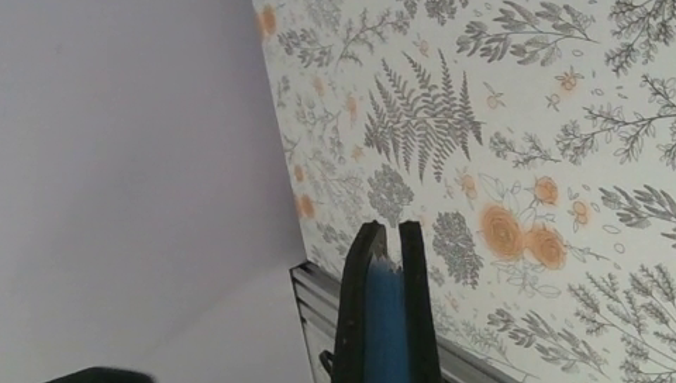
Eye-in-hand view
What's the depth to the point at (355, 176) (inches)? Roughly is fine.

The point at (355, 176) sits about 22 inches away.

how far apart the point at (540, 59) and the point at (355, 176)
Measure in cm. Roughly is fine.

That's roughly 26 centimetres.

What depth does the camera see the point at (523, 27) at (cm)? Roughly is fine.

I'd estimate 34 centimetres.

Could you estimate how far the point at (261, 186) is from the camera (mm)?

Close to 740 millimetres.

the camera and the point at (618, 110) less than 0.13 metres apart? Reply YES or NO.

NO

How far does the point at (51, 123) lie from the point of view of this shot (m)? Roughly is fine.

Approximately 0.62 metres.

